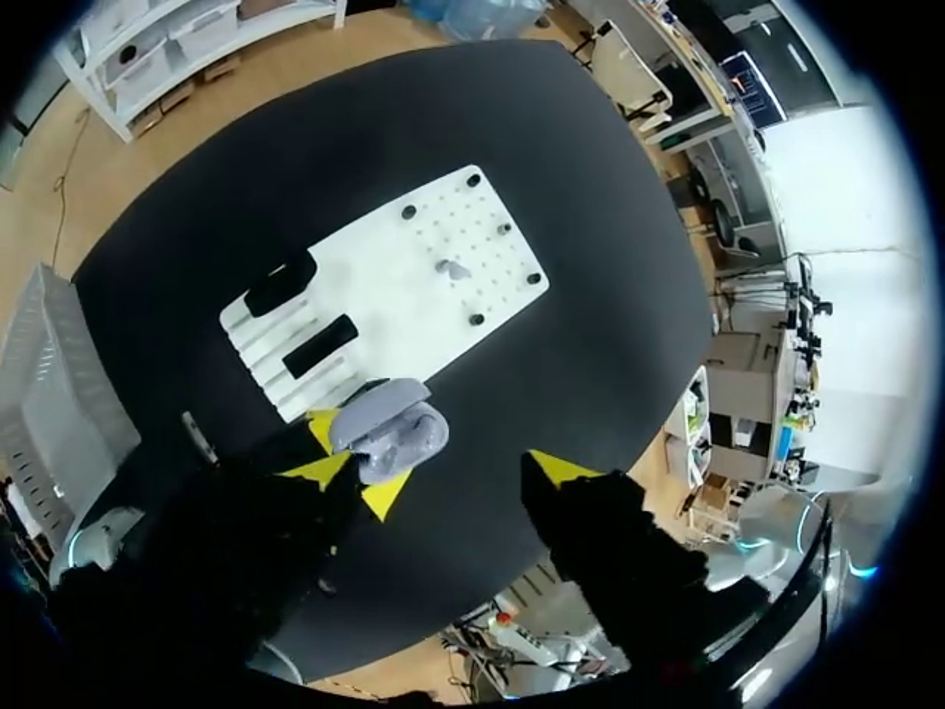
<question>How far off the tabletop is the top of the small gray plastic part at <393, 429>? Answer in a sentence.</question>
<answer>Its top is 0.161 meters up.</answer>
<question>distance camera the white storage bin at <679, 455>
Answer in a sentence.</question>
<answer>I'd say 1.341 meters.</answer>
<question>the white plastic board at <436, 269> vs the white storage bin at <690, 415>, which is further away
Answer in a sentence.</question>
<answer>The more distant is the white storage bin.</answer>
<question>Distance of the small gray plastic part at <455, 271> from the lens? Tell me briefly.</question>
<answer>About 0.258 meters from the camera.</answer>
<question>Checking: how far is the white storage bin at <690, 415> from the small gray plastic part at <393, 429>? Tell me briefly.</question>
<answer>Roughly 1.818 meters in a straight line.</answer>
